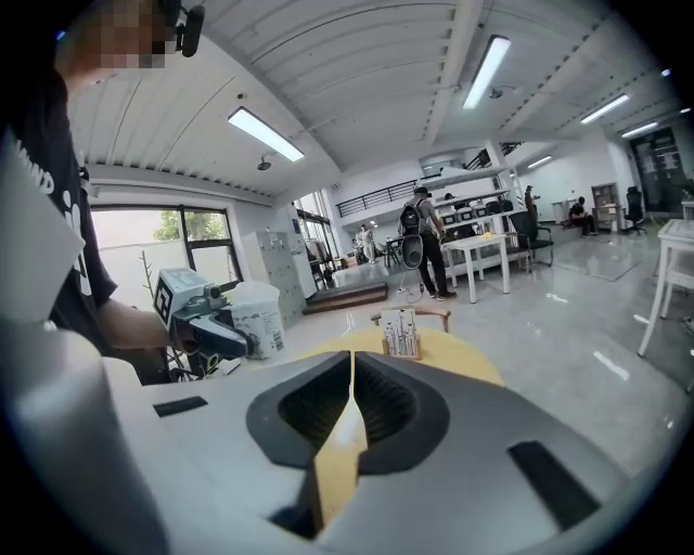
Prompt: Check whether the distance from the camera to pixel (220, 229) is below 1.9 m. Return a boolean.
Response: False

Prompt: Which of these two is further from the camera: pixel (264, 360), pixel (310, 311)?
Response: Pixel (310, 311)

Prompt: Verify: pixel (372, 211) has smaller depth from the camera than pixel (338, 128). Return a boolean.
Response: False

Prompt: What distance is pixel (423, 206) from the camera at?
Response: 2.16 m

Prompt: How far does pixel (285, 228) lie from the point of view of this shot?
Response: 4.25 m

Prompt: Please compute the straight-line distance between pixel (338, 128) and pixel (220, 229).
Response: 2.88 m

